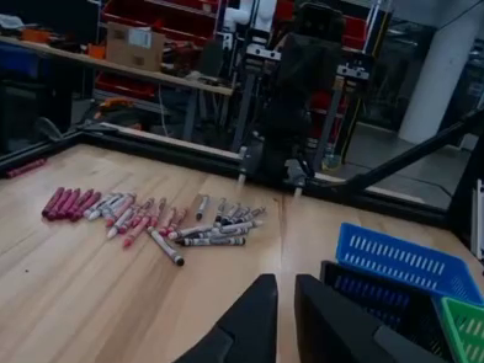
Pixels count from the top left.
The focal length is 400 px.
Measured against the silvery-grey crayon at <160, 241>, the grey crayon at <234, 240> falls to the right in the image.
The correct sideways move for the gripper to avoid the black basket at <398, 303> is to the left.
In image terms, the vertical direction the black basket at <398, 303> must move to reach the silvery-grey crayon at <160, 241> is up.
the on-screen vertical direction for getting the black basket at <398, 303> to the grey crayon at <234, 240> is up
